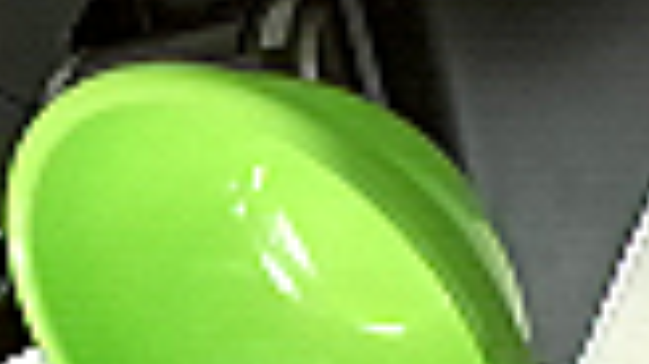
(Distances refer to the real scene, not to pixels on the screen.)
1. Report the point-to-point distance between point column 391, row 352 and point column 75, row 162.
~86 millimetres
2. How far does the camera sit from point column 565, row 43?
368 millimetres or so.
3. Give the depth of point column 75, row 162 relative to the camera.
160 millimetres, roughly.
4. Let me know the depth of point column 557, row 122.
Its depth is about 376 millimetres.
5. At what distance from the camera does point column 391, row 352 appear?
It's about 179 millimetres away.
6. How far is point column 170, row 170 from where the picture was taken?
It's roughly 171 millimetres from the lens.
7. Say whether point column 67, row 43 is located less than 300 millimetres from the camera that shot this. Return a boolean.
false
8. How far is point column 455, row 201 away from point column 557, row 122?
approx 254 millimetres
